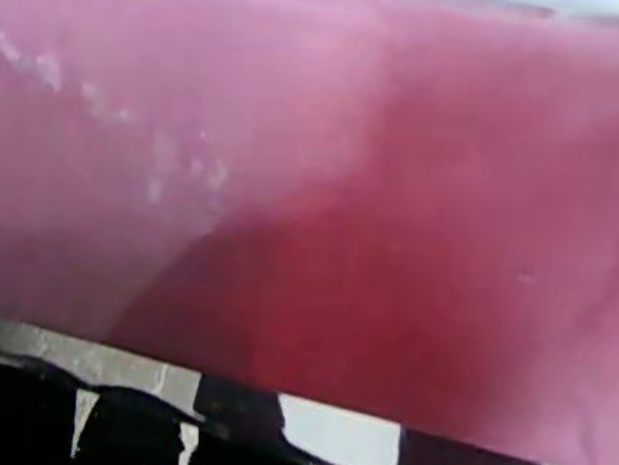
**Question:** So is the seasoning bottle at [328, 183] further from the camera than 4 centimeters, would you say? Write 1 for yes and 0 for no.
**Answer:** 1

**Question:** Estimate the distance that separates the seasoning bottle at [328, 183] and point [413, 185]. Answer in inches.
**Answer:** 0.4 inches.

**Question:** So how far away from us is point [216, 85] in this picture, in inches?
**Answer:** 3.3 inches.

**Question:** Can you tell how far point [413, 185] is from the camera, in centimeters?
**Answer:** 8.5 centimeters.

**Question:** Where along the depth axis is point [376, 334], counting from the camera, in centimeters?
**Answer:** 9.2 centimeters.

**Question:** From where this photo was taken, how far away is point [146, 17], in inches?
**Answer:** 3.3 inches.

